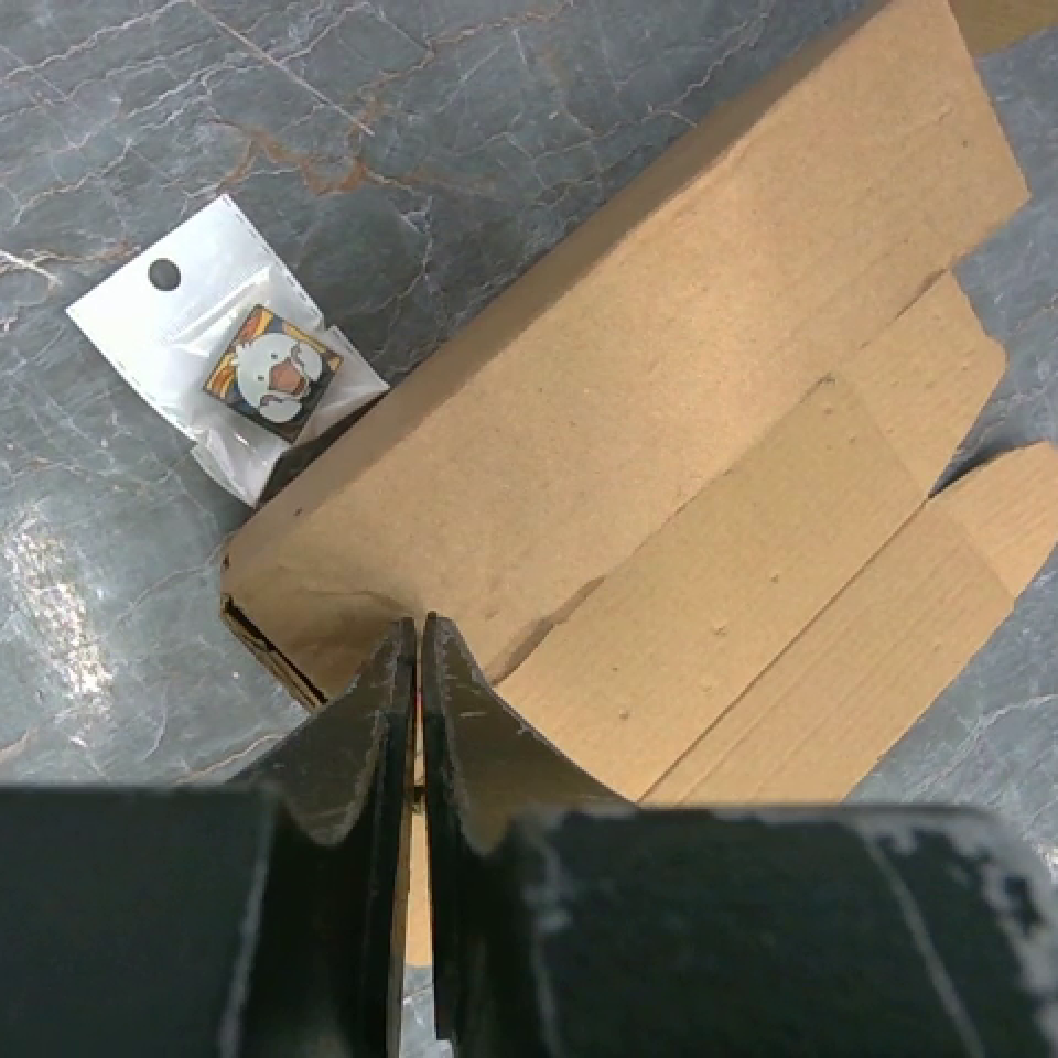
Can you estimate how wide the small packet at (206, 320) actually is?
approx. 6.2 centimetres
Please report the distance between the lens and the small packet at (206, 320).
approx. 21.9 centimetres
